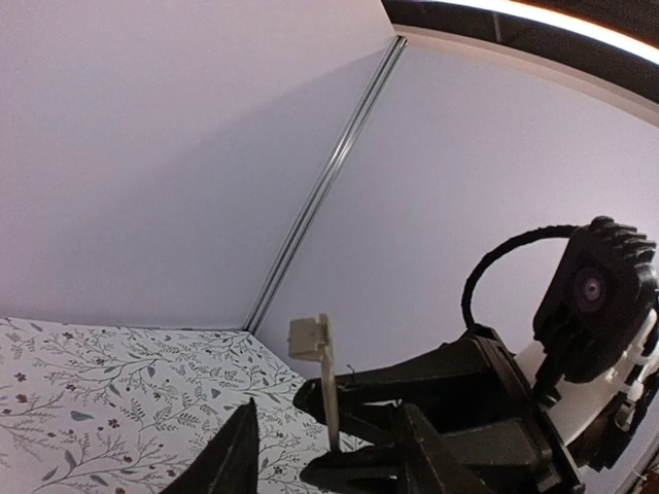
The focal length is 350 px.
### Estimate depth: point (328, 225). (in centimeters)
About 90.6 centimeters

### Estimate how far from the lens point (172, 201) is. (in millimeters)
About 594 millimeters

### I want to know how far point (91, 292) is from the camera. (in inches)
About 20.5 inches

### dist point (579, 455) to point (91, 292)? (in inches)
About 26.7 inches

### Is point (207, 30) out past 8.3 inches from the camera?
Yes

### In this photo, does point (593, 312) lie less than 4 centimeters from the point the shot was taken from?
No

